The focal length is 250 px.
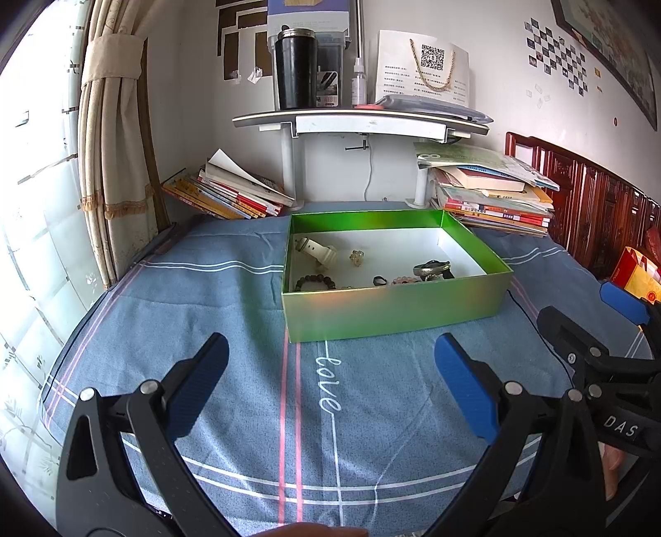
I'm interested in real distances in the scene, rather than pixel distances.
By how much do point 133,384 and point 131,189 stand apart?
1.183ft

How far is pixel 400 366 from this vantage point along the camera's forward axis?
9.58 inches

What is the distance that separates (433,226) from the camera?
433 mm

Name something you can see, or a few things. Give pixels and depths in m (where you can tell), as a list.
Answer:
- white watch (316, 248): 0.349 m
- black ring (379, 281)
- shallow green box (392, 310): 0.257 m
- small pale trinket (357, 257): 0.396 m
- dark bead bracelet (316, 281)
- silver bangle (431, 269)

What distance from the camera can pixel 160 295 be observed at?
33.8 cm

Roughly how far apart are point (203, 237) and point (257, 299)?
0.268 meters

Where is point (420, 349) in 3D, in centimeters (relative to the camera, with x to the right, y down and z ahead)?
(10.1, 9.7, 26.0)

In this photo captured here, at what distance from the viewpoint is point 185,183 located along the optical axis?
51.3 cm

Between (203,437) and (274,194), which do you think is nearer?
(203,437)

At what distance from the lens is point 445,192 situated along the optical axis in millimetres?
484

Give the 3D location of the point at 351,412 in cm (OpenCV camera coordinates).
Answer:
(2.0, 13.6, 20.1)

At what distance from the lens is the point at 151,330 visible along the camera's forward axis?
0.913 ft

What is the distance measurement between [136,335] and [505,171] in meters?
0.671

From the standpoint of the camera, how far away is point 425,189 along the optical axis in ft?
2.029

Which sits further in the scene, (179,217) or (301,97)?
(179,217)

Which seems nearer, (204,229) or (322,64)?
(322,64)

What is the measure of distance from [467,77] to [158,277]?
2.634ft

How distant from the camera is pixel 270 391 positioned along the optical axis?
0.711ft
